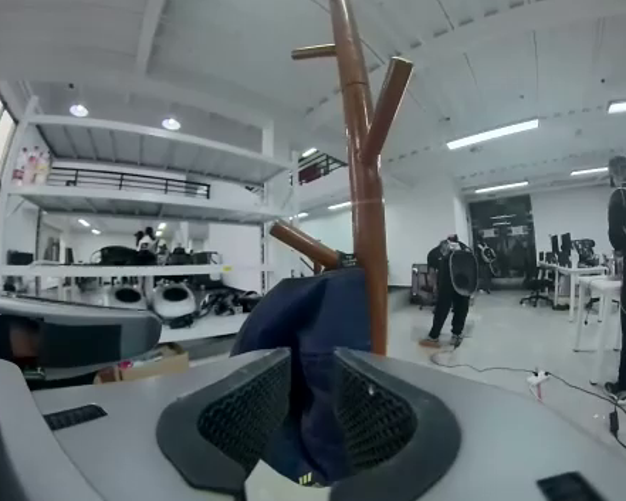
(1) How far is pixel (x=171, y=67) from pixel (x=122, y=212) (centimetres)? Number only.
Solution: 144.6
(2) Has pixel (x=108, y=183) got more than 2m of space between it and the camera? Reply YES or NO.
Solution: YES
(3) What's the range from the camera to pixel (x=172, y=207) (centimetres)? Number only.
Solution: 124.9
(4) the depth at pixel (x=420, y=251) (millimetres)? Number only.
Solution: 4096
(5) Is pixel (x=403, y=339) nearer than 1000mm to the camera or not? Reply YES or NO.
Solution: NO
